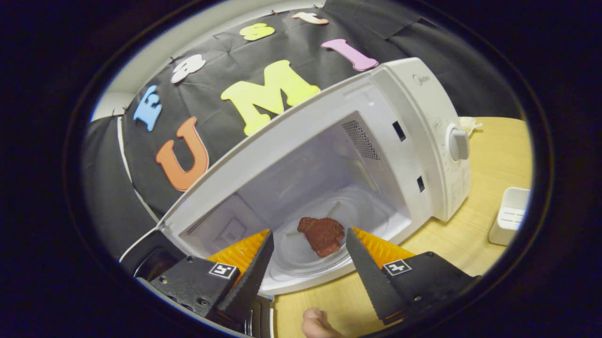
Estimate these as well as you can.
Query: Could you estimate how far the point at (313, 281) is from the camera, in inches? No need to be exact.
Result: Roughly 7 in
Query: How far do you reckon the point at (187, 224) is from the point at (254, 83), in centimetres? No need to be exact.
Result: Roughly 64 cm
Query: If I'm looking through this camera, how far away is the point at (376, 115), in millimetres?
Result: Roughly 121 mm
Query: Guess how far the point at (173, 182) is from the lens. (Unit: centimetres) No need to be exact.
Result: Roughly 51 cm
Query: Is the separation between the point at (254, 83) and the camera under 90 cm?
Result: Yes
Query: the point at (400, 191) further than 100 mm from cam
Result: Yes
